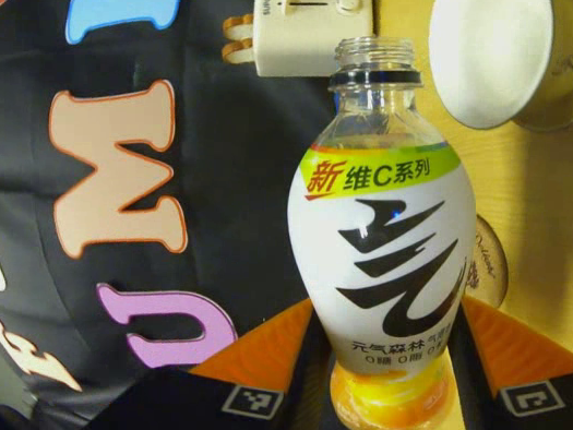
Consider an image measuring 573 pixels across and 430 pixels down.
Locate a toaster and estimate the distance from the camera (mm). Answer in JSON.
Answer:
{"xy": [307, 23], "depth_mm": 362}

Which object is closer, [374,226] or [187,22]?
[374,226]

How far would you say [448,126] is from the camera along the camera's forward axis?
0.241 m

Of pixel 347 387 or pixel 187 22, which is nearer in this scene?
pixel 347 387

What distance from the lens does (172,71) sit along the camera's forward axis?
655 mm

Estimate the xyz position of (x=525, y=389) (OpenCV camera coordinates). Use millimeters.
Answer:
(51, 52, 60)

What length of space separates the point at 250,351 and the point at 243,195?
614mm

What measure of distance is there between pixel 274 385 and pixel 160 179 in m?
0.660

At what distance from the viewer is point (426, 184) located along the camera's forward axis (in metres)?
0.083

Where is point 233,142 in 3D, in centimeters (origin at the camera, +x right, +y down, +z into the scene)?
(-11.2, -16.0, 68.9)

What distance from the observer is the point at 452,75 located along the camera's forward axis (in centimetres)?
12.3

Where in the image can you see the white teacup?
[498, 37]

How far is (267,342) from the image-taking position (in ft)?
0.366

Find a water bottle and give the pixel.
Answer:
[382,239]

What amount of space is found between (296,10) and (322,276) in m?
0.391

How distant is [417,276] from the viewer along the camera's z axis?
0.088 meters

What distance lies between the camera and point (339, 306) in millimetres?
101

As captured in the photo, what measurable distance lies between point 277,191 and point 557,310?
60.5cm

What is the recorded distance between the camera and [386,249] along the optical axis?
8.6cm

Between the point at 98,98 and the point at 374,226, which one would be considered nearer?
the point at 374,226

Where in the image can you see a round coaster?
(490, 274)
